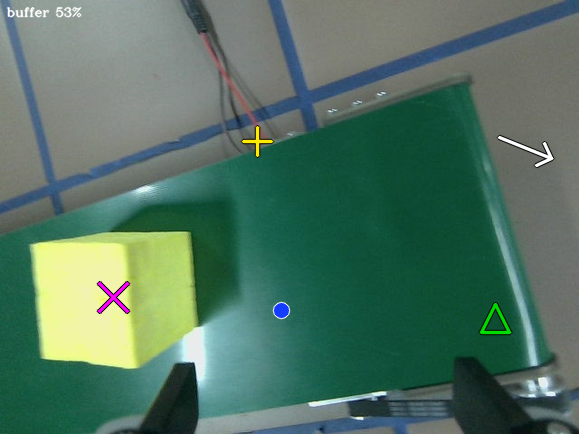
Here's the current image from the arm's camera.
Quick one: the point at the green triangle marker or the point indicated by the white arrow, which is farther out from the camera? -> the point indicated by the white arrow
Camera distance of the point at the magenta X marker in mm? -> 210 mm
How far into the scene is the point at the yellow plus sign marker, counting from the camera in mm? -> 321 mm
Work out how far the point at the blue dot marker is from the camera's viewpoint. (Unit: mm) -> 248 mm
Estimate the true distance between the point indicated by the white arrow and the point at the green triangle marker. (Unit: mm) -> 122 mm
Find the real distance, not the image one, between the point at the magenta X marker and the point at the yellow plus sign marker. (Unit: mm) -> 161 mm
